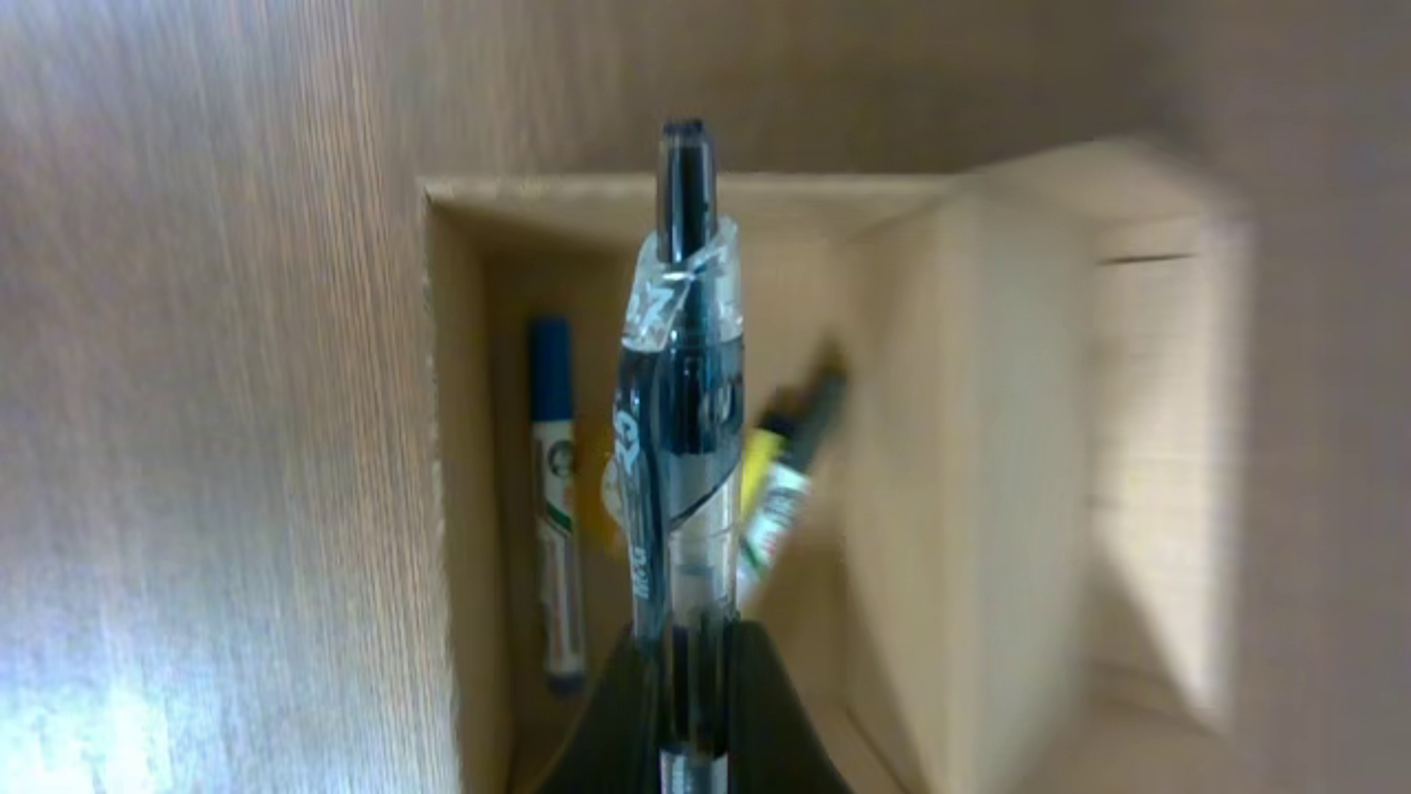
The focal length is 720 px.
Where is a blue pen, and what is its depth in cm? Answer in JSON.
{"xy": [677, 411], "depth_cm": 7.4}
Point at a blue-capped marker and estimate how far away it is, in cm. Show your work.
Pixel: (552, 389)
Opposite edges: (547, 318), (565, 695)
Size in pixels = √((565 - 547)² + (695 - 318)²) = 377 px
Real size ≈ 13.9 cm
Distance from the camera = focal length · real size / size in pixels = 720 · 13.9 / 377 = 26.5 cm
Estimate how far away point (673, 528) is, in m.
0.077
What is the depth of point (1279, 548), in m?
0.321
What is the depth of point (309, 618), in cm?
26.2
